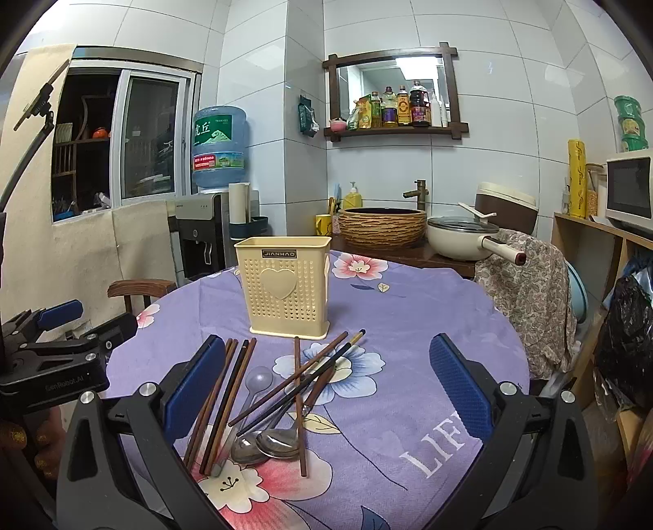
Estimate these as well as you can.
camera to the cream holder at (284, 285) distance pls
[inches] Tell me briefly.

In camera coordinates, the cream holder at (284, 285) has a depth of 14.7 inches.

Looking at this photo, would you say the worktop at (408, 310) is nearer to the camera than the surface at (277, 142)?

yep

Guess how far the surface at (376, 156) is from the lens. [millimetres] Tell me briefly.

The surface at (376, 156) appears at a camera distance of 1249 millimetres.

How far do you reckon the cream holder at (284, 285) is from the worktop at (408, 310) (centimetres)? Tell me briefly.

distance from the cream holder at (284, 285) to the worktop at (408, 310) is roughly 24.8 centimetres

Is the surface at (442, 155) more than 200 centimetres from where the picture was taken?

nope

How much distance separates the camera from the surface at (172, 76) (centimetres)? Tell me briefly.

The range from the camera to the surface at (172, 76) is 85.7 centimetres.

